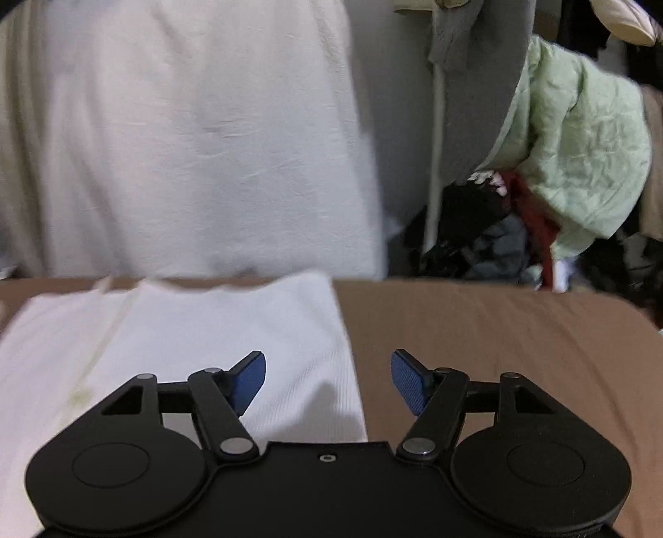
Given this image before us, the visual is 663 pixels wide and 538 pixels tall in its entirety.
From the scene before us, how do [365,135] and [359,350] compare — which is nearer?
[359,350]

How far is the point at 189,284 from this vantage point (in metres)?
0.349

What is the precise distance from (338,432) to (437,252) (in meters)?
0.534

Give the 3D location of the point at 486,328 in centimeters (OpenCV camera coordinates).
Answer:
(16.1, 4.6, 26.5)

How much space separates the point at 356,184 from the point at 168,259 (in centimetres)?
35.2

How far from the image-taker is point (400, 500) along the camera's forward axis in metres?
0.041

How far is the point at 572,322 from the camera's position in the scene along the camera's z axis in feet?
0.830

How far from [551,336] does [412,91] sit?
54.2 cm

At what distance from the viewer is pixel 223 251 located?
0.506 m

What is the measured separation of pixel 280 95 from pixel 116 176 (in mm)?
314

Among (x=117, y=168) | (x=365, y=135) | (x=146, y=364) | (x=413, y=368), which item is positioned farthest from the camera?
(x=365, y=135)

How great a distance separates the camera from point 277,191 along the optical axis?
1.565ft

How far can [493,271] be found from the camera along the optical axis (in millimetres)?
565

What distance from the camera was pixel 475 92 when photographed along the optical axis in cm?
42.0

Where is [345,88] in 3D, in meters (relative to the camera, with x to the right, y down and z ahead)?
(0.038, -0.320, 0.427)

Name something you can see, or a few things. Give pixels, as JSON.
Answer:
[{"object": "pale green garment", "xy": [580, 145]}]

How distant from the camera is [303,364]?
0.237 m

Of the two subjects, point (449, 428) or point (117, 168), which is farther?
point (117, 168)
